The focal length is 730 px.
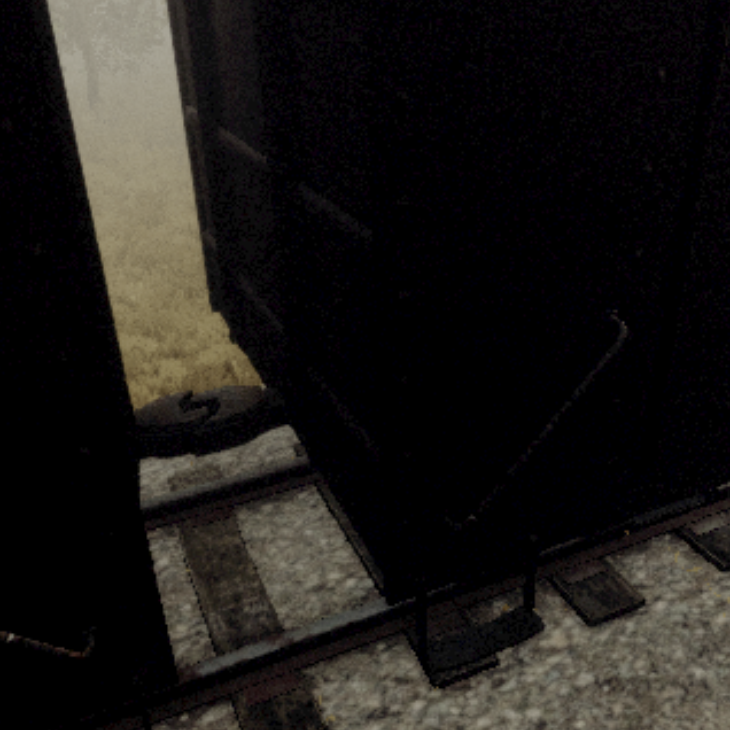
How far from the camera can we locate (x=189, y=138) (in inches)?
205

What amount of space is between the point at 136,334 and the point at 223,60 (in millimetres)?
5223

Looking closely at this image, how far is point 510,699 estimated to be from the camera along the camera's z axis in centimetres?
412

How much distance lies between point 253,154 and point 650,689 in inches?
143

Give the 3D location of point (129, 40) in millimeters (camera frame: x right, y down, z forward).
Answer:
(-8526, -11760, 25600)

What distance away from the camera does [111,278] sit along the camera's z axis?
34.8 ft

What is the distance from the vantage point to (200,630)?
4.56 metres

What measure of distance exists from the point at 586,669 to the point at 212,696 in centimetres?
209

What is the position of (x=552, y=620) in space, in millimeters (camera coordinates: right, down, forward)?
(1115, 1525, 4555)

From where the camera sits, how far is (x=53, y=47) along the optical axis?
258 cm

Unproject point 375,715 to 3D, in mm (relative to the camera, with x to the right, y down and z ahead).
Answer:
(43, 1853, 4034)

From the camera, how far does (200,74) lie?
416 cm

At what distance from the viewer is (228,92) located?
157 inches

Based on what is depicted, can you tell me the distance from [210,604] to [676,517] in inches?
125

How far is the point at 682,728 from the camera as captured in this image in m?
4.10

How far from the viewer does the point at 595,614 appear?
14.8 feet

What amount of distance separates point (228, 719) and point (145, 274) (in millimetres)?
7840
